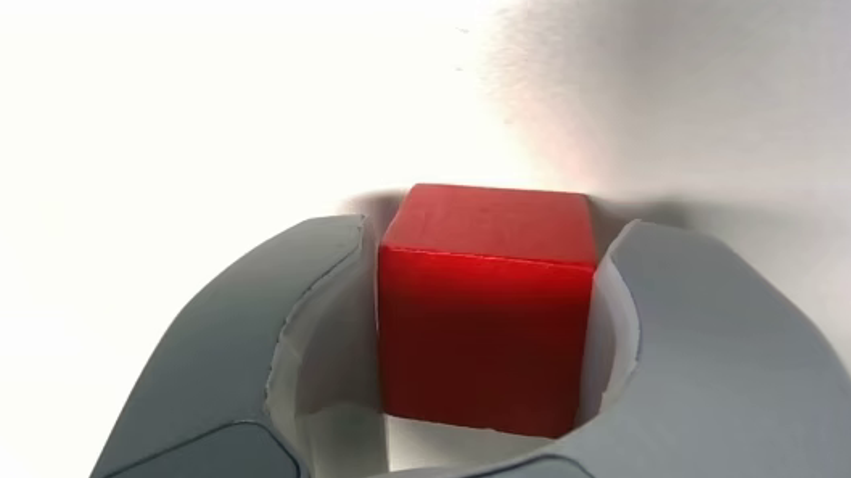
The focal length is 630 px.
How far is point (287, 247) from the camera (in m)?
0.11
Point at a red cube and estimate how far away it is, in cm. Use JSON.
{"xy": [488, 309], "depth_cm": 11.3}
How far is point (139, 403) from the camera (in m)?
0.08
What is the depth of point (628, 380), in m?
0.07
